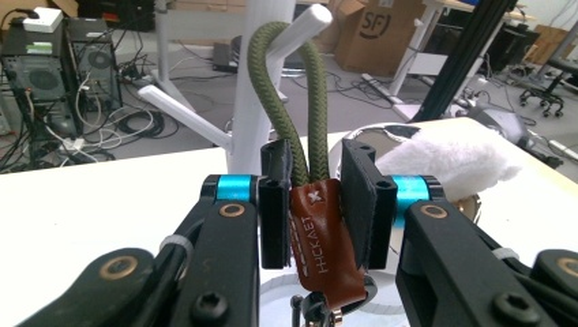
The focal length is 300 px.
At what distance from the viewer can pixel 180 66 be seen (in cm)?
201.1

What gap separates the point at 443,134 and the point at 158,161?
0.949 feet

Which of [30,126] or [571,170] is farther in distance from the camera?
[571,170]

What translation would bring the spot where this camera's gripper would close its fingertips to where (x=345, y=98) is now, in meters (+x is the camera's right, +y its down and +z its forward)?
(0.408, -0.489, 2.083)

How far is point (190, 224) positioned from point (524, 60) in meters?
4.419

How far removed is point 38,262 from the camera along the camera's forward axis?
22.4 centimetres

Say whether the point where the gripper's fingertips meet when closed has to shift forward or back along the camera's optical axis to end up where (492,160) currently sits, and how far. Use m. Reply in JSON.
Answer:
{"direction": "forward", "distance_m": 0.072}

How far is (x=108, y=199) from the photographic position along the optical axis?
28.1cm

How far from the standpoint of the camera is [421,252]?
6.6cm

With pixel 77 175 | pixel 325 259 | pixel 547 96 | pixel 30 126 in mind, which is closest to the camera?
pixel 325 259

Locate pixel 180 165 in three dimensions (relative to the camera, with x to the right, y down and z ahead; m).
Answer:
(-0.125, 0.002, 0.339)

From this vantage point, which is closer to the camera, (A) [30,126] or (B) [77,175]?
(B) [77,175]

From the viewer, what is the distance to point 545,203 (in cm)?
44.1

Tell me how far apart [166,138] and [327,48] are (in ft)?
6.221

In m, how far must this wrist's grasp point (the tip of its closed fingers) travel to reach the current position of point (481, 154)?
0.127

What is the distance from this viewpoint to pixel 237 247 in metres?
0.061

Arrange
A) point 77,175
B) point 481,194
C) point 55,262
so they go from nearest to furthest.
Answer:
point 55,262
point 77,175
point 481,194

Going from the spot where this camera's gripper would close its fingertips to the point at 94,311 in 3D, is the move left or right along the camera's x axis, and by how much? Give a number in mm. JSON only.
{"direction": "left", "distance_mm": 41}

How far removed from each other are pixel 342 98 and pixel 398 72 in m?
0.475

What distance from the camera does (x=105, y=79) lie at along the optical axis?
4.488ft

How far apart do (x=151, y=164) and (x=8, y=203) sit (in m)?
0.122

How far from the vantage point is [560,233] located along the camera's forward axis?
389 millimetres

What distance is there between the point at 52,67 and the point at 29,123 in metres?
0.248

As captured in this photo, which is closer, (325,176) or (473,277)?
(473,277)

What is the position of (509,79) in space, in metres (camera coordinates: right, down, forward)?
(2.516, -0.962, 3.357)

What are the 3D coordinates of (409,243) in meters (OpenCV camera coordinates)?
(0.031, 0.021, 0.076)

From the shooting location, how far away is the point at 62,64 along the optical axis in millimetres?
1115
